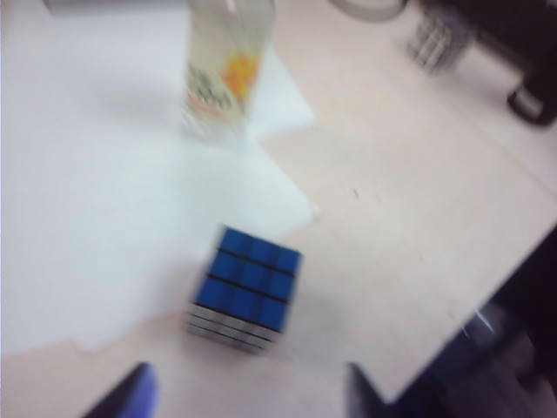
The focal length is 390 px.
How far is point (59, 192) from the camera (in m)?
0.305
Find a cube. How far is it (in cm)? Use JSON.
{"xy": [242, 300], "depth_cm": 23.4}
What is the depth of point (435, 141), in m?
0.470
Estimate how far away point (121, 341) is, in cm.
25.8
